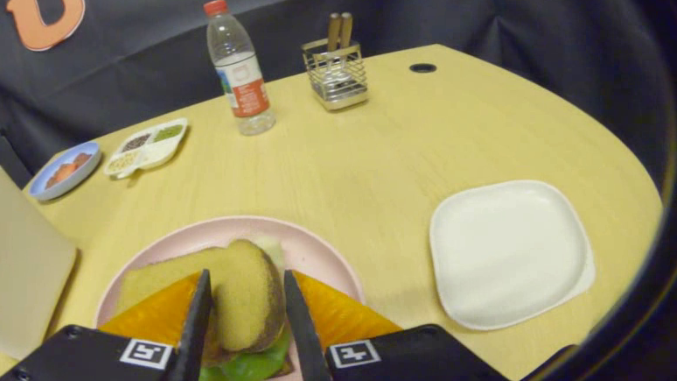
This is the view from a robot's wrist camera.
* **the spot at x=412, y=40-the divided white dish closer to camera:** The divided white dish
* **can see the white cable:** No
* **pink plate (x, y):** x=320, y=254
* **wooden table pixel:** x=355, y=161
